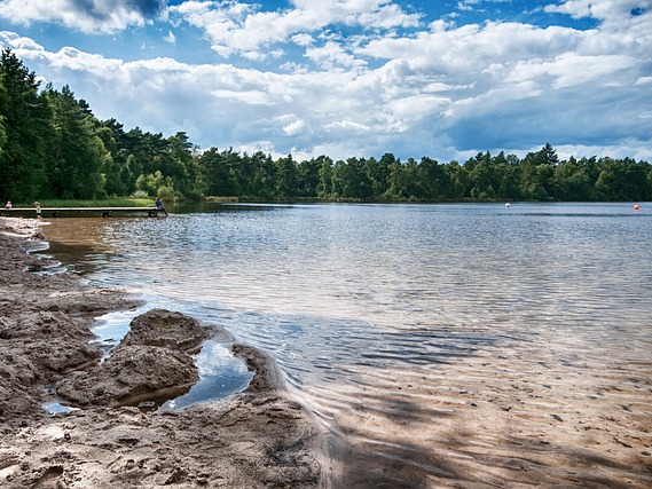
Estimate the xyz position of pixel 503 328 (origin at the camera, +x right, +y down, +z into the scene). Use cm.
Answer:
(335, 158, 975)

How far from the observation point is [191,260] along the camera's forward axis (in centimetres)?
1973

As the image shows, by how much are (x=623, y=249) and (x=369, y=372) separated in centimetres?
2380

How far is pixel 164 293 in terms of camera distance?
42.4 feet

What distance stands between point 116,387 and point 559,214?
267 feet

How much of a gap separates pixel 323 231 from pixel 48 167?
4894 centimetres

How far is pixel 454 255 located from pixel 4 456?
2033cm

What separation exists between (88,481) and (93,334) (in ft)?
16.7

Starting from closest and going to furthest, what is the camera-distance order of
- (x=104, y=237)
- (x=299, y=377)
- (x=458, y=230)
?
(x=299, y=377)
(x=104, y=237)
(x=458, y=230)

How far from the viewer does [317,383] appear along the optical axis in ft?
22.1

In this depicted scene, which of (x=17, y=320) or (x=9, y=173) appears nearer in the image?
(x=17, y=320)

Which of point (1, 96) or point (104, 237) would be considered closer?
point (104, 237)

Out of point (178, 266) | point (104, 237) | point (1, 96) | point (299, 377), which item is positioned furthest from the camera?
point (1, 96)

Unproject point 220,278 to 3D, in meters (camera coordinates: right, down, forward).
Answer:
(-3.14, 1.03, 15.47)

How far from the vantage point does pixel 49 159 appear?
2738 inches

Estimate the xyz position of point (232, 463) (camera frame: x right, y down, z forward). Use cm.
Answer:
(-77, 180, 426)

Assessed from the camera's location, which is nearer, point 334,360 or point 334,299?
point 334,360

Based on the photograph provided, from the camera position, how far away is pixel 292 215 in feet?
213

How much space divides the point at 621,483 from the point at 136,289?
461 inches

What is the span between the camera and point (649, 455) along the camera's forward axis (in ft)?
15.5

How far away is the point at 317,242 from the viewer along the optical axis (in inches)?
1146

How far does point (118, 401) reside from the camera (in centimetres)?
572

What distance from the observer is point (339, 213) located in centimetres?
7842
